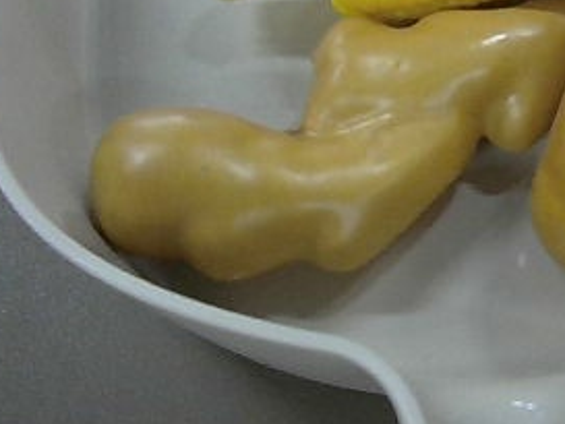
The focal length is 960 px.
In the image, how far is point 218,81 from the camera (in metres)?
0.256

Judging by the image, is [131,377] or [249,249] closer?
[249,249]

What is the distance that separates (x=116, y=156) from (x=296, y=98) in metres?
0.057

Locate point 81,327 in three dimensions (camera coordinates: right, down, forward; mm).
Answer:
(-47, 28, 243)

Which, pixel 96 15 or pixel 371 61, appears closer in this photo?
pixel 371 61

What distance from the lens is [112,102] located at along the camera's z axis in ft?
0.847

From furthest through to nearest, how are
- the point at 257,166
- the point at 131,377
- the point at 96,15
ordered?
1. the point at 96,15
2. the point at 131,377
3. the point at 257,166

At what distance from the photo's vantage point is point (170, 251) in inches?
8.58

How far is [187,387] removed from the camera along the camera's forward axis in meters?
0.232

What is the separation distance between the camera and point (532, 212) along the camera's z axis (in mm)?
209

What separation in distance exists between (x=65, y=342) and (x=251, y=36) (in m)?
0.091

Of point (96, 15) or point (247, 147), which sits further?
point (96, 15)

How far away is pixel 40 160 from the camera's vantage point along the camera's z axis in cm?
23.0

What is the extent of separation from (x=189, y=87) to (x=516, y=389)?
13.5 centimetres

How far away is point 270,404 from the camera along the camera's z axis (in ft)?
0.745

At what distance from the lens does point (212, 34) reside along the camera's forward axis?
0.263m

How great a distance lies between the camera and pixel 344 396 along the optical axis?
0.225m

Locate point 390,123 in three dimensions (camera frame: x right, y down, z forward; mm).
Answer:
(24, -20, 212)

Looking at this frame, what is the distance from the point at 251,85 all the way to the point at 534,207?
3.38 inches

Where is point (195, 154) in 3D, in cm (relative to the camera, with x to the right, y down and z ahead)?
(-1.8, -1.2, 20.8)

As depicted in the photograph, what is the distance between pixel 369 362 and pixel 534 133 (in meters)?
0.079

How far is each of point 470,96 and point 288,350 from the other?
0.241 ft

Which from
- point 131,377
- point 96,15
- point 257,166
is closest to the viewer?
point 257,166
